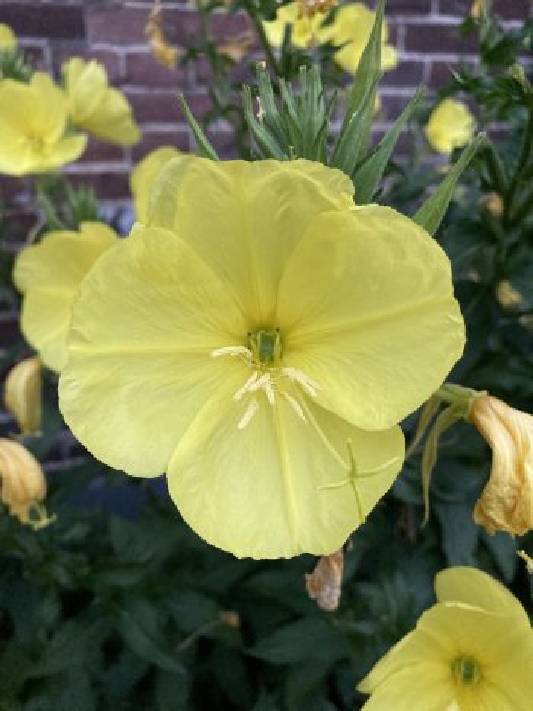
What depth would a depth sensor at the camera report for point (271, 434)? Use cm.
=> ~26.2 centimeters
For this image, determine the depth of the yellow petal located at (145, 349). Use cm.
=> ~25.5 centimeters
Estimate the distance between the camera and the large yellow flower located at (261, 349). Use cm.
=> ~26.6 centimeters
